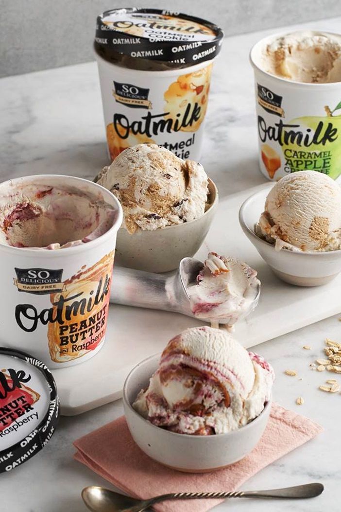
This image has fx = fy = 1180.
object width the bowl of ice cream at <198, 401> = 90 mm
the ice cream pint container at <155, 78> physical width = 91 mm
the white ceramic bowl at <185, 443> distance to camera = 675 mm
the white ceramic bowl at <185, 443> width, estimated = 76 mm
